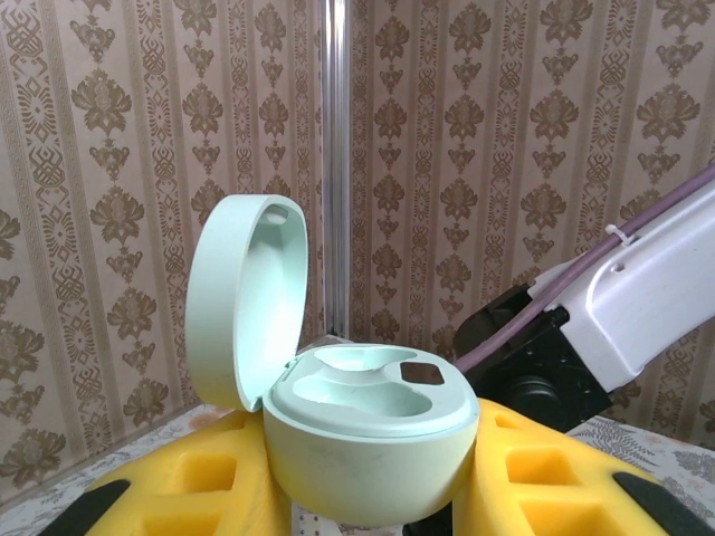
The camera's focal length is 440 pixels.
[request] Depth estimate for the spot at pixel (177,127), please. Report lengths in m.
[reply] 0.600 meters
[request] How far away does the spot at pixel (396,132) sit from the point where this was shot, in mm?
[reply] 797 millimeters
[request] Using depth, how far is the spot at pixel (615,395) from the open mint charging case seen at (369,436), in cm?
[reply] 75.0 centimeters
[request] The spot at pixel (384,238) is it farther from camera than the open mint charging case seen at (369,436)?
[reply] yes
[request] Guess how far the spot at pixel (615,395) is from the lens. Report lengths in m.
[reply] 0.678 meters
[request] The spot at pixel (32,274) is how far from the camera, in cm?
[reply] 48.7 centimeters
